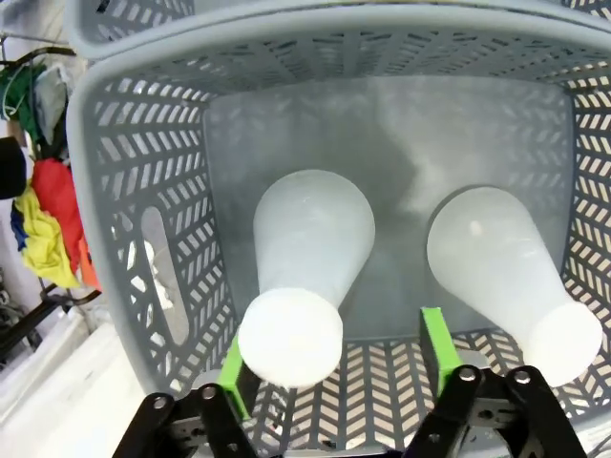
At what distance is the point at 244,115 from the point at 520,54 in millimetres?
178

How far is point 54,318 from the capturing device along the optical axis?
1.417m

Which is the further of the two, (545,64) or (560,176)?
(560,176)

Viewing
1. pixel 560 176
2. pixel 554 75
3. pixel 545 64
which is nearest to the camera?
pixel 545 64

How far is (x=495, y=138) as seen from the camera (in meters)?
0.215

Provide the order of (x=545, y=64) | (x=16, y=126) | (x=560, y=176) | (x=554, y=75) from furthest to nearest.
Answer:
1. (x=16, y=126)
2. (x=560, y=176)
3. (x=554, y=75)
4. (x=545, y=64)

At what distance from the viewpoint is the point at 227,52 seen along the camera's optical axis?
12.0 cm

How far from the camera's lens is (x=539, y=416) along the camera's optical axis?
0.069 m

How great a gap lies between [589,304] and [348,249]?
20.2cm

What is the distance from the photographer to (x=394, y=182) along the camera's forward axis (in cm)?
23.3

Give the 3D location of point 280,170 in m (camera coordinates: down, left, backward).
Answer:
(-0.045, 0.019, -0.239)

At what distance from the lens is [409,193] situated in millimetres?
234

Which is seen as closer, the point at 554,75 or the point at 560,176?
the point at 554,75

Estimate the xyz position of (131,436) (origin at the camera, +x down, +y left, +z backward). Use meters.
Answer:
(0.059, 0.051, -0.079)

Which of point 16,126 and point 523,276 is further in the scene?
point 16,126

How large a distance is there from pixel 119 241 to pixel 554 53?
22.4 cm

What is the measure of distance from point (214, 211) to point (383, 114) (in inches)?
5.51

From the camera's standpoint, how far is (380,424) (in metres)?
0.194

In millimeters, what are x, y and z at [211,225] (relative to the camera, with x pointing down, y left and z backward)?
(-7, 71, -248)

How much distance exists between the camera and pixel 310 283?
0.445 feet

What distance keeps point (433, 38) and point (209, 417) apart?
6.15 inches

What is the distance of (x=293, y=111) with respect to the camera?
0.739ft

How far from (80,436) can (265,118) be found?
3.874 ft
